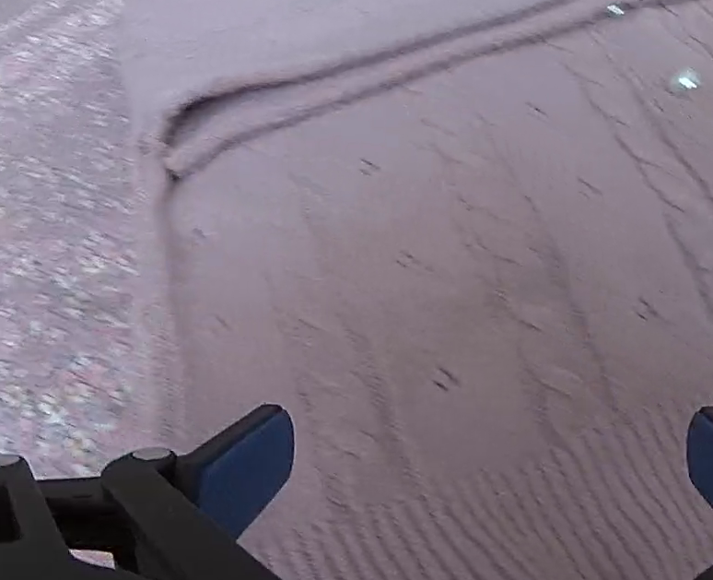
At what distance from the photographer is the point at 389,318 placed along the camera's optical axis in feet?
0.708

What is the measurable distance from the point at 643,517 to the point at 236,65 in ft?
0.871

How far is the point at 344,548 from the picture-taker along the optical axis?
0.177 metres

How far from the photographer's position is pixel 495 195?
0.769 feet

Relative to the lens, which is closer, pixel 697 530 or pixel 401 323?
pixel 697 530

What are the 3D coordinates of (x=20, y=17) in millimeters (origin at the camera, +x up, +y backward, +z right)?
(215, -492, -288)

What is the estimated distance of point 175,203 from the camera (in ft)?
0.876

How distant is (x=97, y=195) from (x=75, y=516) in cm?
23.0

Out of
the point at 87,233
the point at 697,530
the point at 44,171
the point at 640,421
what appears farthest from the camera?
the point at 44,171

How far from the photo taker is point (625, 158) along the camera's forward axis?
22.8 centimetres

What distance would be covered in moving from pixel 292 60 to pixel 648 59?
16.0 centimetres

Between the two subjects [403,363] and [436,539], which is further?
[403,363]

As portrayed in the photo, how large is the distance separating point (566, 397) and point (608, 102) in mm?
126

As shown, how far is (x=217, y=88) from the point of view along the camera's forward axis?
294 mm

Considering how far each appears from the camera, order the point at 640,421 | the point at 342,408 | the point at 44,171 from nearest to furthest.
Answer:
the point at 640,421, the point at 342,408, the point at 44,171

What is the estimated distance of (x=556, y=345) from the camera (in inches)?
7.73

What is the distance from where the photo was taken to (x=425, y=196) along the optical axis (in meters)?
0.243

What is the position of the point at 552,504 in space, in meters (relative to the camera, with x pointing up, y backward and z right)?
(-0.057, -0.170, 0.049)

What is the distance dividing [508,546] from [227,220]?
0.510 ft

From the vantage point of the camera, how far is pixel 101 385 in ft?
0.746

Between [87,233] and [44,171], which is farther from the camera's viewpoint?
[44,171]

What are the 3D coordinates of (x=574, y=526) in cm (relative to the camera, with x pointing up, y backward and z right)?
(-6.2, -16.4, 5.4)

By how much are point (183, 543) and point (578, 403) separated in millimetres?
136
